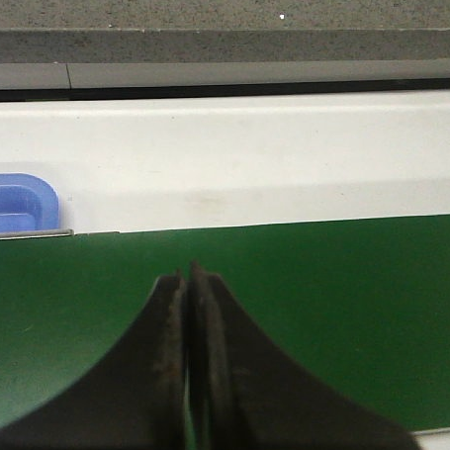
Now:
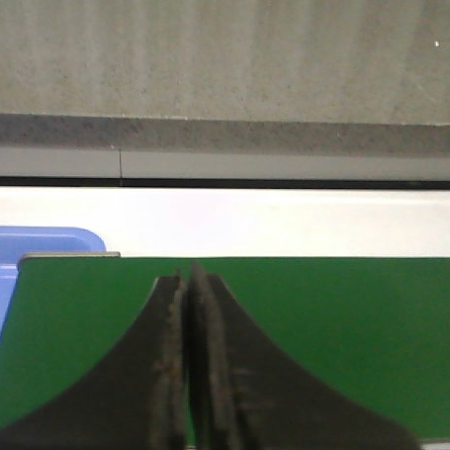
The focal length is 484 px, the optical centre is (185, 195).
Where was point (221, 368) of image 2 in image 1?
on the gripper
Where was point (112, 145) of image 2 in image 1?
[54, 61]
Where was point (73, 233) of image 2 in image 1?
[21, 182]
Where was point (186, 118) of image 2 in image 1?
[142, 29]
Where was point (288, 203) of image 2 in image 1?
[262, 119]
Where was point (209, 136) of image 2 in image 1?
[171, 49]
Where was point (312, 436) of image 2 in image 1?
on the gripper
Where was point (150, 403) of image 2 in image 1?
on the gripper
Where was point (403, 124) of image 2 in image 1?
[401, 29]
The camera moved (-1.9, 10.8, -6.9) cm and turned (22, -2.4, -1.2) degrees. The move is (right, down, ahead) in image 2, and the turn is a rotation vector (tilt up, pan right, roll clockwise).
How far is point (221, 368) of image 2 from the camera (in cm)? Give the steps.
Match in image 1: it moves with the camera, so can't triangulate
Estimated depth ≈ 7.7 cm
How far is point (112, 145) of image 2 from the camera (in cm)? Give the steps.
Match in image 1: (54, 61)
Lens distortion: small
Without the rotation = (54, 61) rotated by (-22, 2.4, 1.2) degrees = (80, 248)
Disparity in y = 248 - 145 = 103 px
Pixels from centre = 248 - 195 = 53 px
Depth = (focal length · move down - pixels from centre · move ahead) / disparity = (484 · 10.8 - 53 · (-6.9)) / 103 = (5227.2 - (-365.7)) / 103 = 5592.9 / 103 = 54.3 cm
